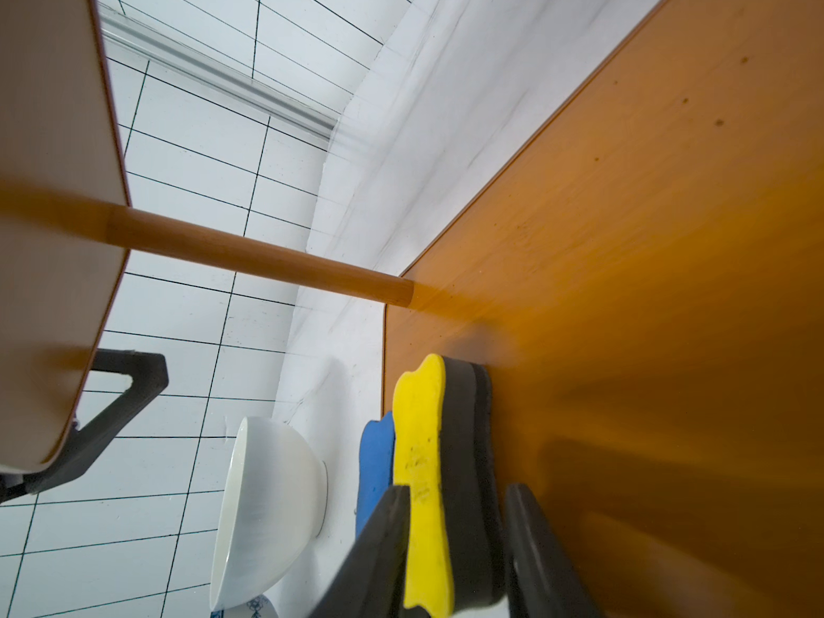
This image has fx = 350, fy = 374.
Prompt: What lateral correction lines the TCP up with the white bowl at (274, 493)?
(A) left: 12.5 cm
(B) right: 12.5 cm
Response: (A)

Prompt: How far is the white bowl at (274, 493) beyond where the jaws currently end, along the gripper axis?
(A) 9.8 cm
(B) 5.3 cm
Response: (A)

